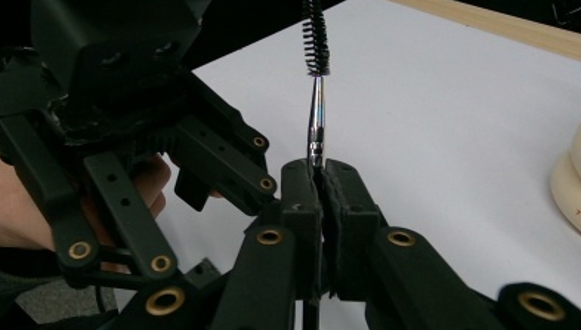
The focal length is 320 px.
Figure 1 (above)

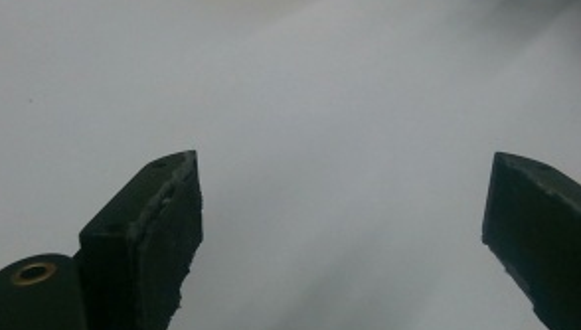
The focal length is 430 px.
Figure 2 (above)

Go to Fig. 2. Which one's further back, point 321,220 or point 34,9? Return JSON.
{"result": "point 34,9"}
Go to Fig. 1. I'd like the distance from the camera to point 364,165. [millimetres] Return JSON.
{"result_mm": 298}
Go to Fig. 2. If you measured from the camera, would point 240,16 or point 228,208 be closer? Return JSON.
{"result": "point 228,208"}
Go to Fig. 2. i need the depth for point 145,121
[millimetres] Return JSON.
{"result_mm": 231}
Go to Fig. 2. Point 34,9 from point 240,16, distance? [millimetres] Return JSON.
{"result_mm": 130}
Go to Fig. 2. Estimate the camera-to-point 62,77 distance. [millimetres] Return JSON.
{"result_mm": 243}
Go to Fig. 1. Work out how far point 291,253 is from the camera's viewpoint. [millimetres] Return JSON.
{"result_mm": 63}
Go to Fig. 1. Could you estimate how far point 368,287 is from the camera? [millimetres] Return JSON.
{"result_mm": 72}
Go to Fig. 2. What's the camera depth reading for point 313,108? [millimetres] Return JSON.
{"result_mm": 248}
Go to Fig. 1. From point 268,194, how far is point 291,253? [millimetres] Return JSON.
{"result_mm": 75}
